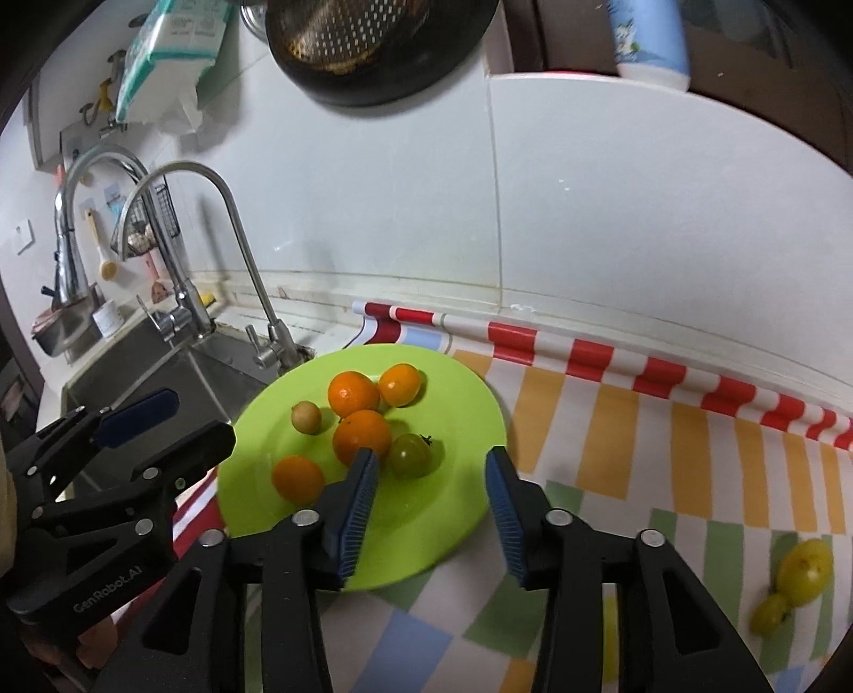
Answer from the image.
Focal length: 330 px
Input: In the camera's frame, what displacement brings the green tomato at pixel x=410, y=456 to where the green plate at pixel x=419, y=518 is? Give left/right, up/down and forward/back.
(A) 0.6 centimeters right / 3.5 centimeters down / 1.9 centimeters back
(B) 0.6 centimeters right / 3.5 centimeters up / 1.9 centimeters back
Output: (A) 0.6 centimeters right / 3.5 centimeters down / 1.9 centimeters back
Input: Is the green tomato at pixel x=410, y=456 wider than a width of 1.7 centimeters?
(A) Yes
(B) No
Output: (A) Yes
